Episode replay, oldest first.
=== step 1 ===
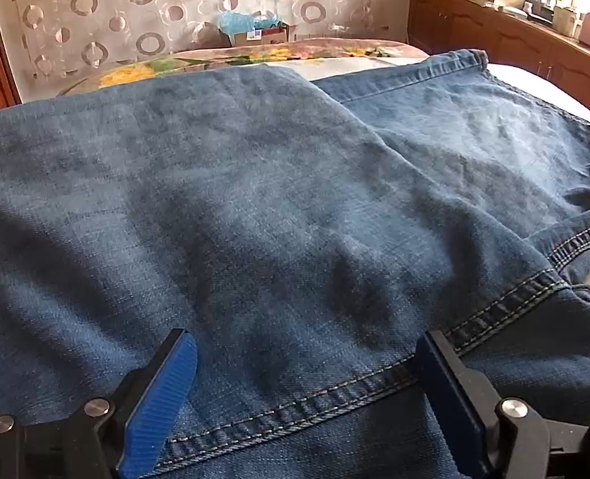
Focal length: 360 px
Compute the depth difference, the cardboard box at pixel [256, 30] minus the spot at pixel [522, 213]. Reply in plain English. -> 142.8 centimeters.
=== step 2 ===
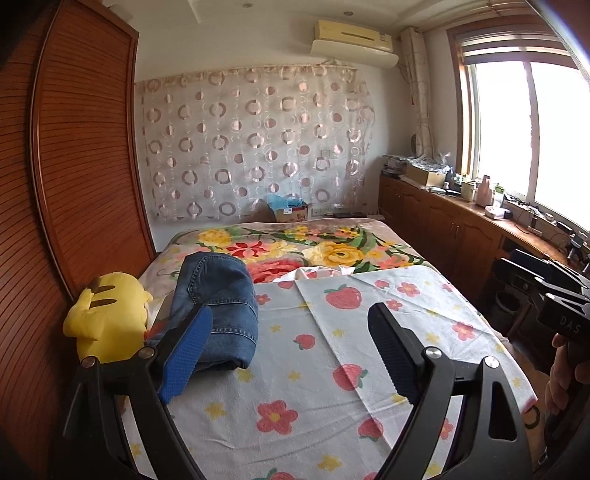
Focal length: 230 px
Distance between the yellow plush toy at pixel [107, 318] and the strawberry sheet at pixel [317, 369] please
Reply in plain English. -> They're about 53.5 centimeters apart.
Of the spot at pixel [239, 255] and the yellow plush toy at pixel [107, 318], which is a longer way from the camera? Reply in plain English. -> The spot at pixel [239, 255] is more distant.
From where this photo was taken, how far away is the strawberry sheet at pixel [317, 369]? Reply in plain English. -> Approximately 28.8 centimeters.
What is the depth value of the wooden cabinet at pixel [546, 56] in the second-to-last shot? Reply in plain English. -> I'd say 104.9 centimeters.
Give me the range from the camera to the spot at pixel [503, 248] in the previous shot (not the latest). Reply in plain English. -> About 11.9 centimeters.
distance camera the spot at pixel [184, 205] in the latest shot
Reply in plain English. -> Close to 200.3 centimeters.
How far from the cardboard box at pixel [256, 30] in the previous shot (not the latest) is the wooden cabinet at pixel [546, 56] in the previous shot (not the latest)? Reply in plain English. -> Looks like 136.4 centimeters.
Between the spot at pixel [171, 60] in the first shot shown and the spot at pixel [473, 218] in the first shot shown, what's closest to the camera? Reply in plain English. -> It's the spot at pixel [473, 218] in the first shot shown.
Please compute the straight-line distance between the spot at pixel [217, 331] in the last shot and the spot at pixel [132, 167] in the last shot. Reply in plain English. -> Just about 113.3 centimeters.
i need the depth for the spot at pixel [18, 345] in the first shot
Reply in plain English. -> Its depth is about 8.8 centimeters.
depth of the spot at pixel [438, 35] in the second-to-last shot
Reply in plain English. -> Depth: 166.5 centimeters.
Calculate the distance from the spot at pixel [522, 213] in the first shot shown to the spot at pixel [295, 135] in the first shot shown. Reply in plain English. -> Roughly 12.6 centimeters in a straight line.
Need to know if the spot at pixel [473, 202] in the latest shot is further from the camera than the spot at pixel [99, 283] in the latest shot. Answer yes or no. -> yes
